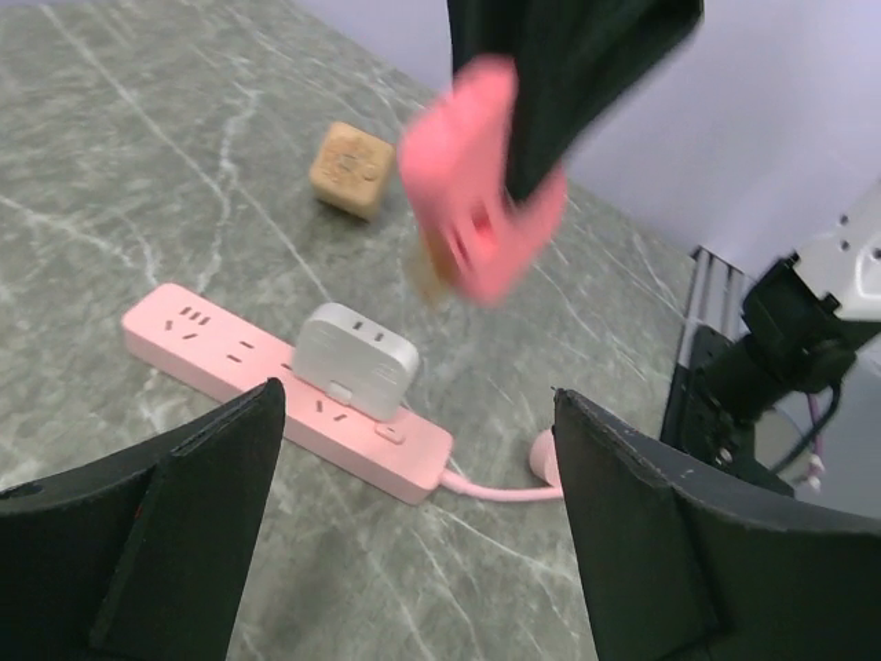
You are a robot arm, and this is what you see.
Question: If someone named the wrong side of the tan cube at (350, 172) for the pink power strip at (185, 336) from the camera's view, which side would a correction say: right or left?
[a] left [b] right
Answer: [a] left

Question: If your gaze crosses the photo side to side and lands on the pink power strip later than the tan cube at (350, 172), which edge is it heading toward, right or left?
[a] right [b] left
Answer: [b] left

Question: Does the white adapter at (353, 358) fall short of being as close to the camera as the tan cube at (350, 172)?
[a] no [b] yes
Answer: [a] no

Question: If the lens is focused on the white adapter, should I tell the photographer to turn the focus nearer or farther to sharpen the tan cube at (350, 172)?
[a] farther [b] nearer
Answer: [a] farther

